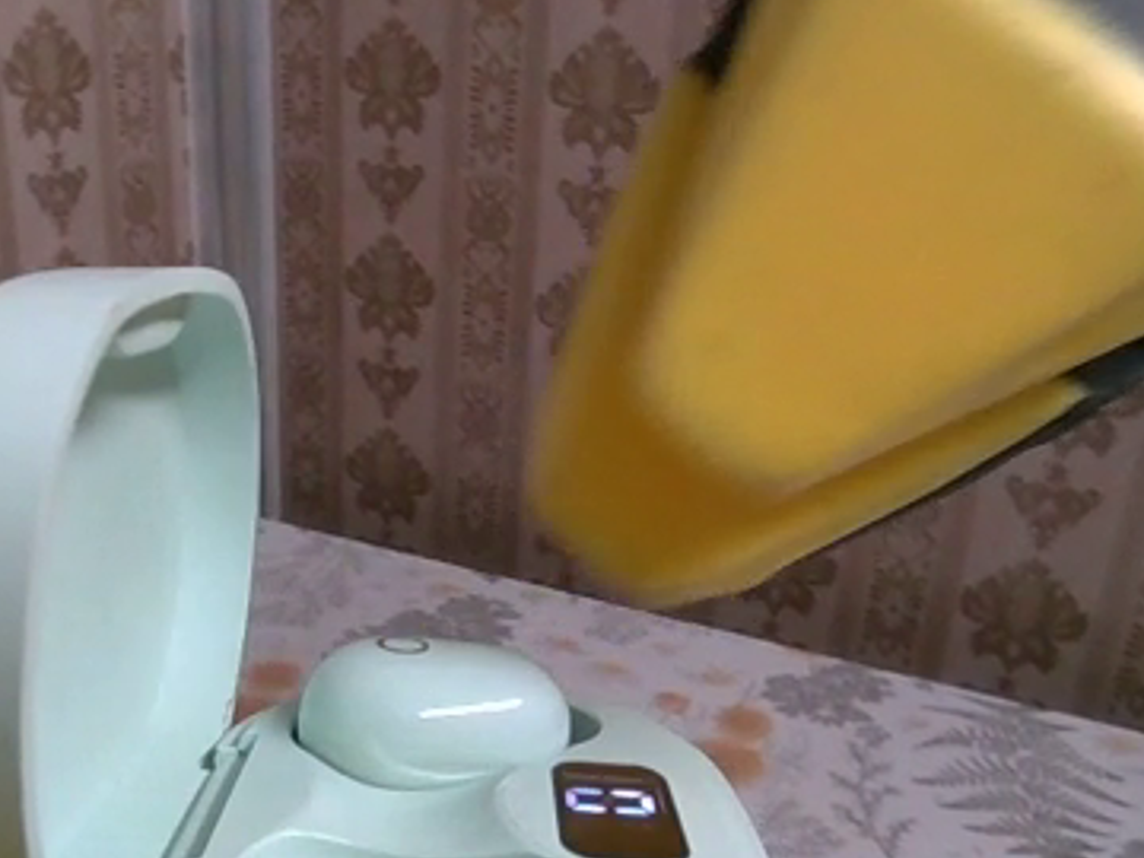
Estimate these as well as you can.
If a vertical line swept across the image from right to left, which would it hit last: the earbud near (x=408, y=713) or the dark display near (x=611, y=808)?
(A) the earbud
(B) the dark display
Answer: A
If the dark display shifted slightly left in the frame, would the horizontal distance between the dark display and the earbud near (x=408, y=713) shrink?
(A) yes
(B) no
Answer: A
